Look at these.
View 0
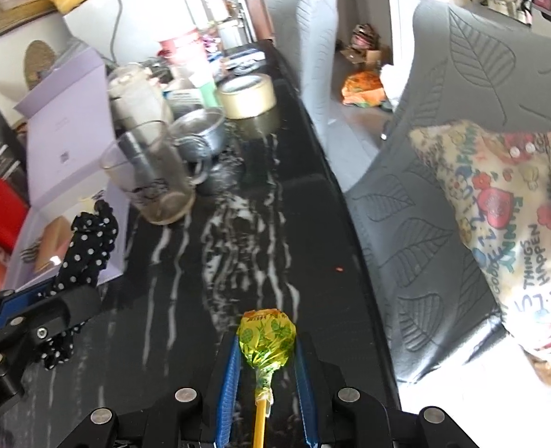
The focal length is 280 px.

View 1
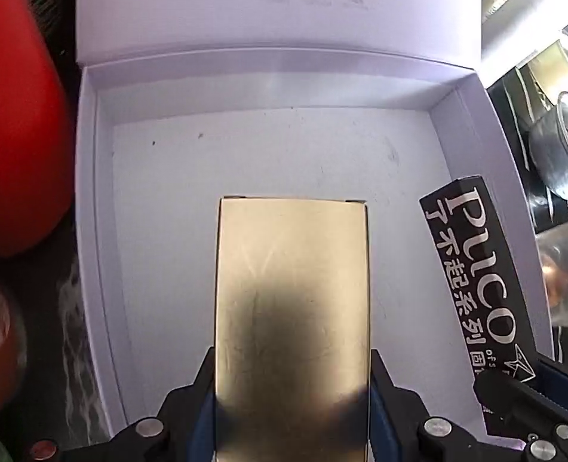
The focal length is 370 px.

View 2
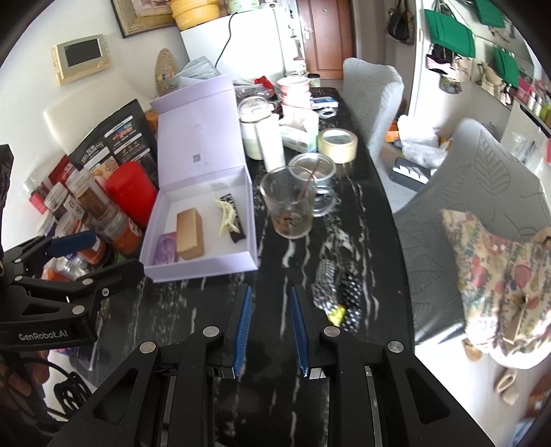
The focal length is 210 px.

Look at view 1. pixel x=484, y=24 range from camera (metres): 0.22
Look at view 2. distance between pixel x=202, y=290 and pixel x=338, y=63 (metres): 4.10
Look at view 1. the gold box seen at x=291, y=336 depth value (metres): 0.10
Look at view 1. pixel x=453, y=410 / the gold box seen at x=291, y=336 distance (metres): 0.17
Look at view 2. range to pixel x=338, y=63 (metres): 2.68
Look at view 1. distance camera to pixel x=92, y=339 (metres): 0.11
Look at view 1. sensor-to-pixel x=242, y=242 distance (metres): 0.10
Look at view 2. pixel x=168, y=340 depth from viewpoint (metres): 0.31
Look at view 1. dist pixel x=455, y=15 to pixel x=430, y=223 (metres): 0.13
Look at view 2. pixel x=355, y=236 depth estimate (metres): 0.37
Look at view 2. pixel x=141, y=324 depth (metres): 0.33
